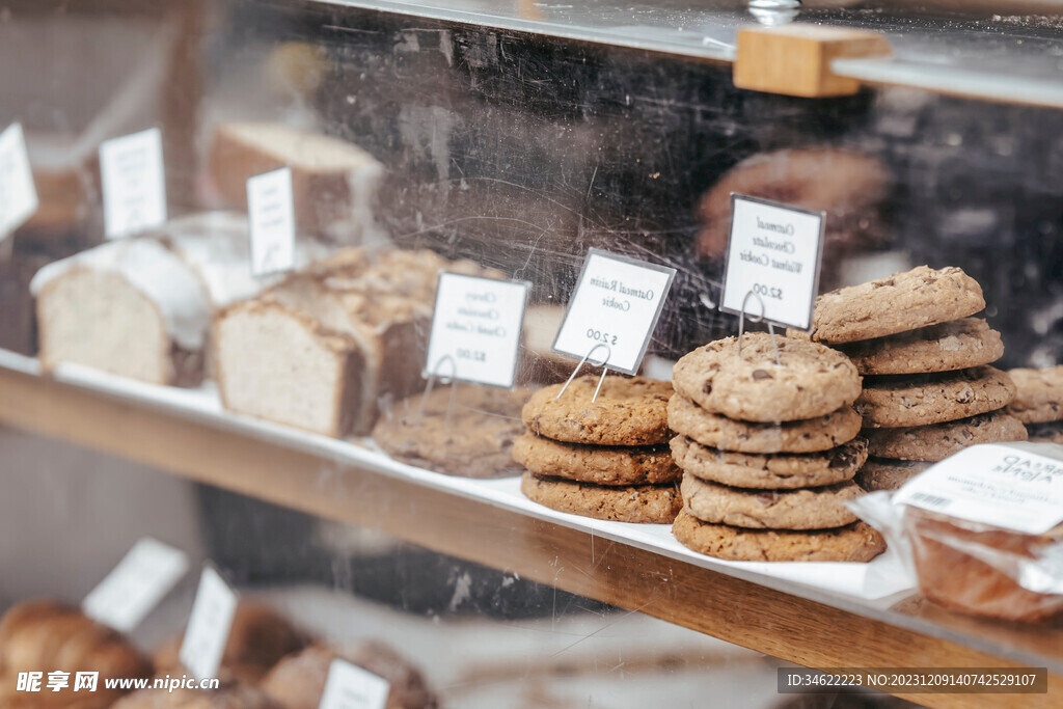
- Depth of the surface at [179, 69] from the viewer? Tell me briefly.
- The surface at [179, 69] has a depth from the camera of 1.026m.
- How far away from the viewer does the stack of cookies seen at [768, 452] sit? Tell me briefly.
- The distance between the lens and the stack of cookies seen at [768, 452] is 0.665m.
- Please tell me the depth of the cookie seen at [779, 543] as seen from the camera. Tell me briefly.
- From the lens, the cookie seen at [779, 543] is about 0.675m away.
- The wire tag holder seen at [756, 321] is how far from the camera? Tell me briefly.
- In this image, the depth of the wire tag holder seen at [756, 321] is roughly 0.722m.
